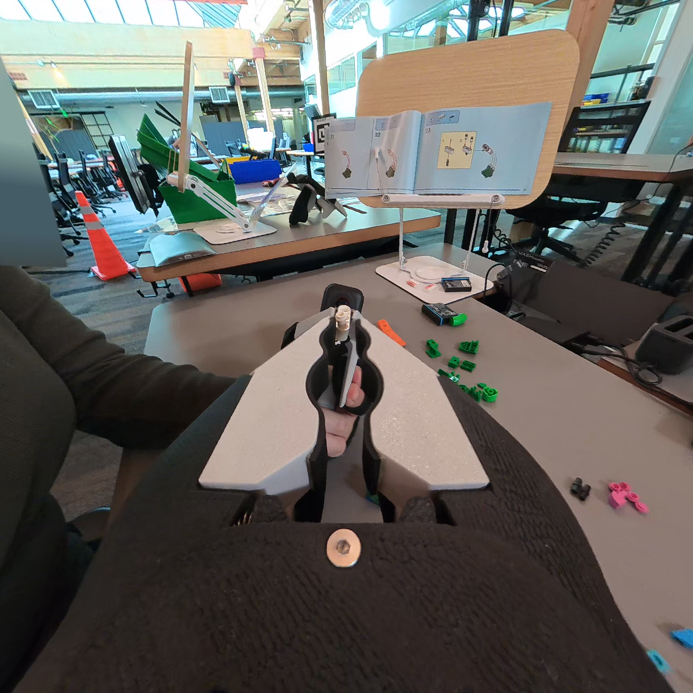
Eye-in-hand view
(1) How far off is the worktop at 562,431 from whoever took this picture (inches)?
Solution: Around 12.3 inches
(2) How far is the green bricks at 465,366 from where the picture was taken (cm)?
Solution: Around 39.6 centimetres
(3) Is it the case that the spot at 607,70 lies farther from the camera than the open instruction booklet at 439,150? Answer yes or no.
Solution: Yes
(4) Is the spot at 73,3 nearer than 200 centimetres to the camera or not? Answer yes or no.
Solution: No
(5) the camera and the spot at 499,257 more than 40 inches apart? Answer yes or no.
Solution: Yes
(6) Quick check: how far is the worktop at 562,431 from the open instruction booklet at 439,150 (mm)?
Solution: Around 475 millimetres
